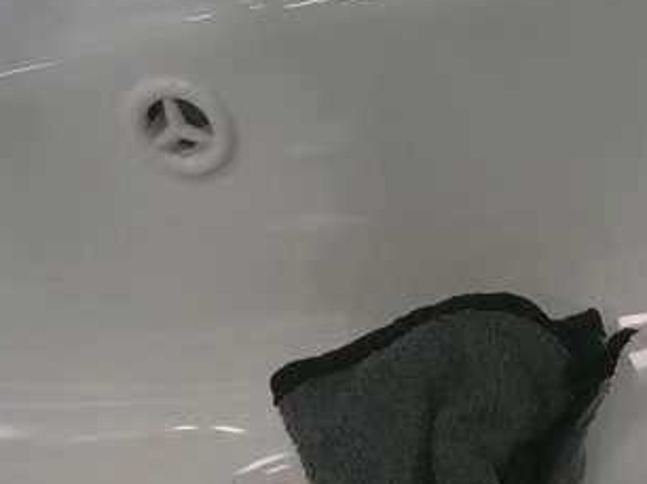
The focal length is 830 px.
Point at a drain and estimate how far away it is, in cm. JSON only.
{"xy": [178, 119], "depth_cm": 22.8}
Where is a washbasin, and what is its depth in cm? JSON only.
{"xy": [516, 81], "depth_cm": 21.4}
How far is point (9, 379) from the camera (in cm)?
29.5
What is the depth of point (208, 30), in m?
0.216
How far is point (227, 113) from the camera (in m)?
0.226
